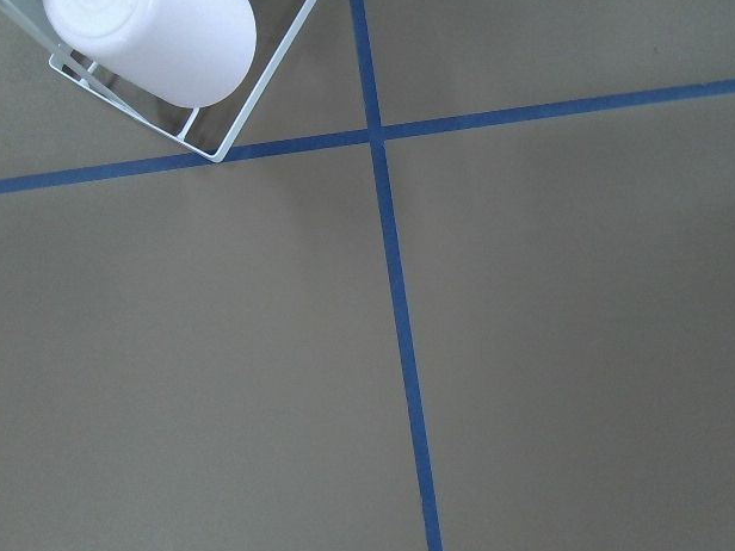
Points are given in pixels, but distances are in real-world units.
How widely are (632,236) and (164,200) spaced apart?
0.328 meters

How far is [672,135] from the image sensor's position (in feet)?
1.283

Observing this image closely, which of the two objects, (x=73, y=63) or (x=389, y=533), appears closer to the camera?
(x=73, y=63)

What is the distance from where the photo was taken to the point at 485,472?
0.380 meters

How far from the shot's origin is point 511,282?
38.6 centimetres

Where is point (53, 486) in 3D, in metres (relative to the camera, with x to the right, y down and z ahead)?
(-0.215, 0.144, 0.378)

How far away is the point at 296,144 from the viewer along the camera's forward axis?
0.389 m

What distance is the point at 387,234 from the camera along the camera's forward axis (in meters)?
0.387

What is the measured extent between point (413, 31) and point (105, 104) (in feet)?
0.730

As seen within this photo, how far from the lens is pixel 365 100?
0.390 metres

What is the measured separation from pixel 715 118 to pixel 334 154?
271 millimetres

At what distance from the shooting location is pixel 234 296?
0.384 m

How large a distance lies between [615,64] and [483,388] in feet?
0.809

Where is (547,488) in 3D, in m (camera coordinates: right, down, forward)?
(0.123, 0.146, 0.380)

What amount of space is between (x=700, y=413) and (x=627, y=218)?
144mm

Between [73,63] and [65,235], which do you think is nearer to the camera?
[73,63]

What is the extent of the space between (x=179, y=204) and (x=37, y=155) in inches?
4.16

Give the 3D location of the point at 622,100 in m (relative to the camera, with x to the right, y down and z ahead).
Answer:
(0.180, -0.124, 0.392)

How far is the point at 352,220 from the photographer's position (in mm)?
387

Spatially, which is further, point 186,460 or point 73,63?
point 186,460

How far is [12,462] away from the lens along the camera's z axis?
1.241 feet
